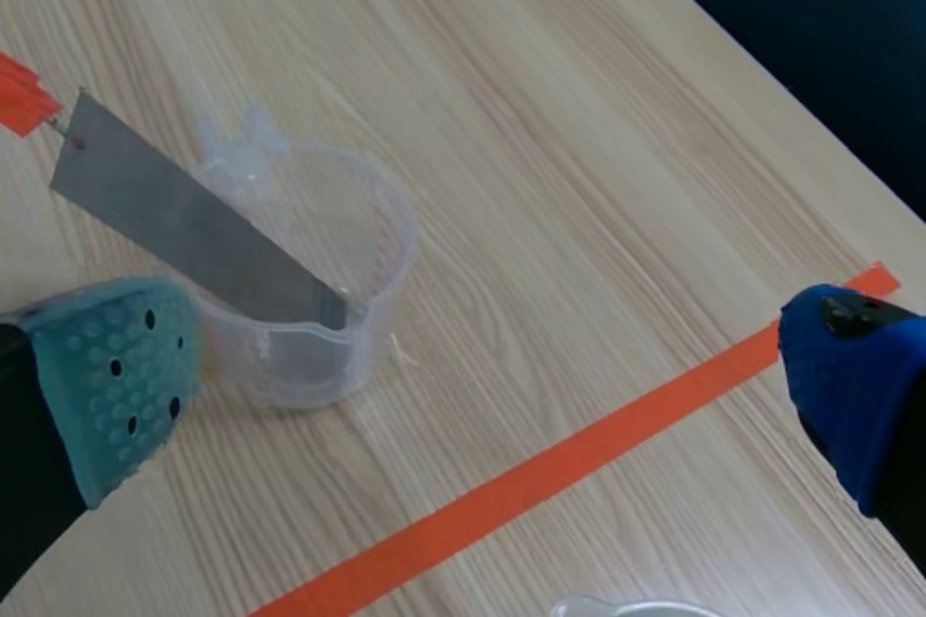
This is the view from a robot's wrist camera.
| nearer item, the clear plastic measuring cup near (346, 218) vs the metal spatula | the metal spatula |
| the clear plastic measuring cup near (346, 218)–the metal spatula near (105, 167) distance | 16.0 centimeters |
